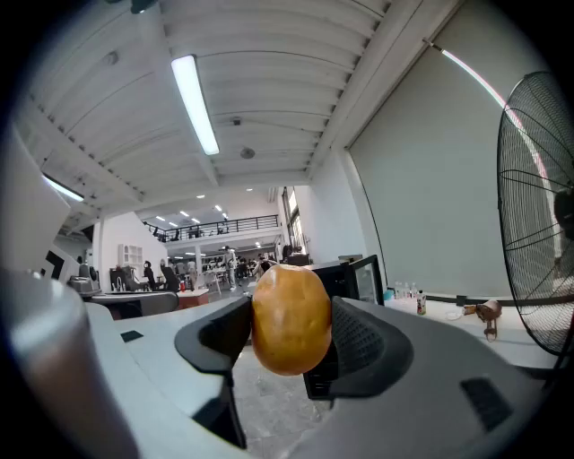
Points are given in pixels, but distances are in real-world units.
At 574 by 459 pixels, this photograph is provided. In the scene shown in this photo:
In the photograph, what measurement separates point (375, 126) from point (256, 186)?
2.417 m

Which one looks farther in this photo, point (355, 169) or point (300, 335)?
point (355, 169)

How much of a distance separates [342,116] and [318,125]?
45.4cm

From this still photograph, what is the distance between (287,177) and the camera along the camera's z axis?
3.002 metres

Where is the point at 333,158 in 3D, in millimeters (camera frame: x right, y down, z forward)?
(739, -1250, 2105)

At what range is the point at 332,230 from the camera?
2.486 meters

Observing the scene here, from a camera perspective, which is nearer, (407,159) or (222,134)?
(407,159)

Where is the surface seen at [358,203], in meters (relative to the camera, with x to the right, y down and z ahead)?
(0.966, -0.396, 1.781)

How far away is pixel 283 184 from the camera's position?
9.993 feet

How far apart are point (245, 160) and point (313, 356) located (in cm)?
288.9

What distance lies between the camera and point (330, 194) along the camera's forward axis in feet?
7.781

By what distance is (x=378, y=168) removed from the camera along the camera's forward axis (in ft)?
4.983

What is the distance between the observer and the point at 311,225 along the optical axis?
3.475 m

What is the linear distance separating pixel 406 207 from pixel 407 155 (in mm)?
577

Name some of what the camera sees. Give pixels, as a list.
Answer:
- orange-yellow fruit (290, 320)

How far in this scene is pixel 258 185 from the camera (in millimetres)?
2832

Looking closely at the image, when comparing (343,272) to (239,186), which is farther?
(239,186)

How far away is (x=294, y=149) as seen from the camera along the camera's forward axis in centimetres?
236.7
